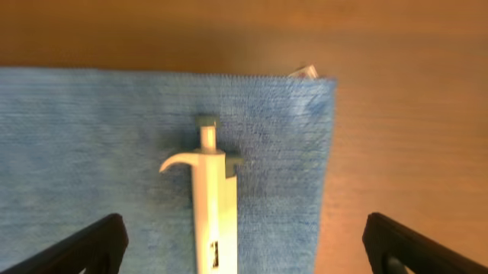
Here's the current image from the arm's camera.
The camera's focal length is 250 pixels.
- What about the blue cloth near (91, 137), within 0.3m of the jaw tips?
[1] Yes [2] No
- 1
